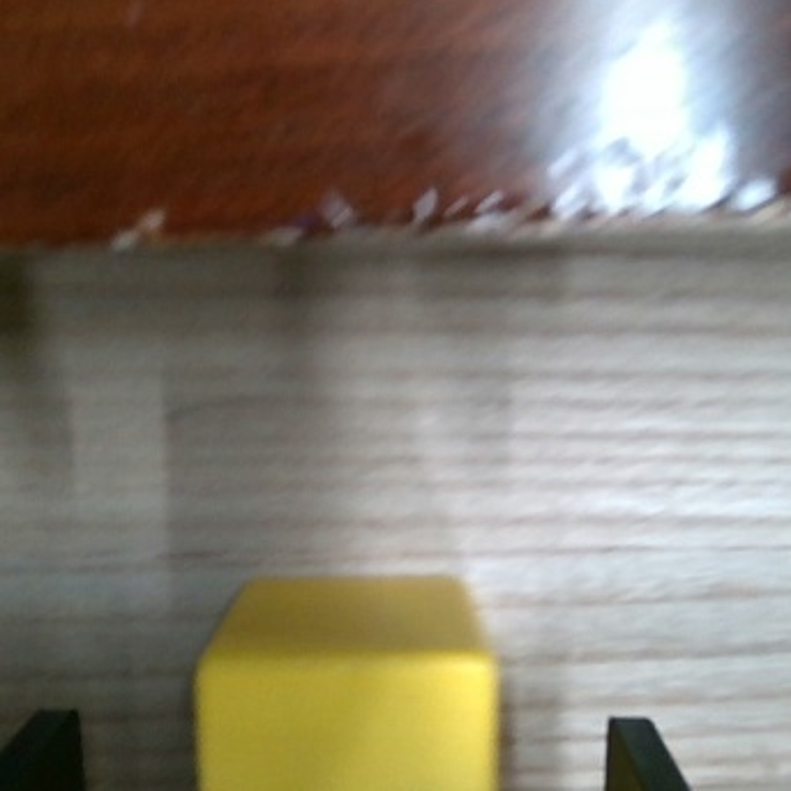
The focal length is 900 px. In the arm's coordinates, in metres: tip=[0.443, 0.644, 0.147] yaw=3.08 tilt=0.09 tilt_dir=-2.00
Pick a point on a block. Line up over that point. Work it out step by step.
Block: pixel (347, 692)
Going straight down, the gripper lands at: (352, 738)
Gap right in the picture ~ -0.001 m
Gap up in the picture ~ 0.012 m
Picture right, in the arm's axes = (cos(yaw), sin(yaw)) = (cos(3.08), sin(3.08)) = (-0.998, 0.062)
Picture up, in the arm's axes = (-sin(yaw), cos(yaw)) = (-0.062, -0.998)
Move = gap right * picture right + gap up * picture up = -0.001 * (-0.998, 0.062) + 0.012 * (-0.062, -0.998) = (0.000, -0.012) m
New position = tip + move = (0.443, 0.644) + (0.000, -0.012) = (0.443, 0.632) m
Length of the move = sqrt(0.000**2 + (-0.012)**2) = 0.012 m
Lined up to begin with (within 0.02 m)? 0.012 < 0.02, so yes
